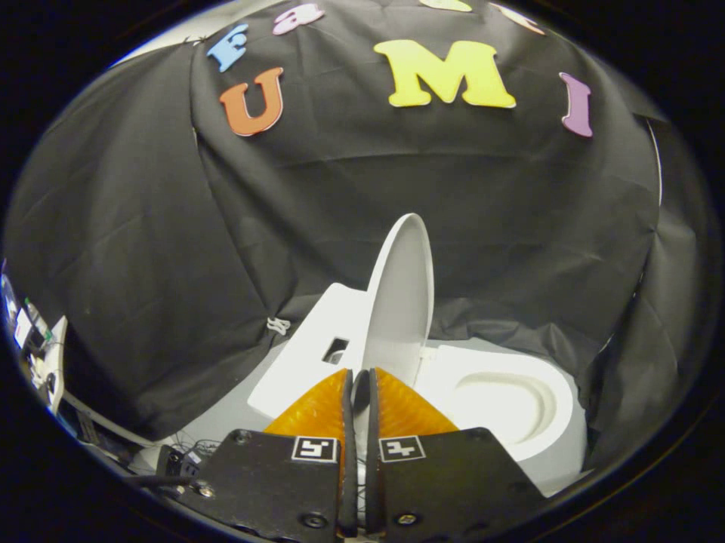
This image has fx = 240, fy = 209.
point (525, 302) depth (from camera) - 0.924 m
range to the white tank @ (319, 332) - 0.456 m
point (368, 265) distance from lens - 1.084 m
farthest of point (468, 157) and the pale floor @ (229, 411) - the pale floor @ (229, 411)
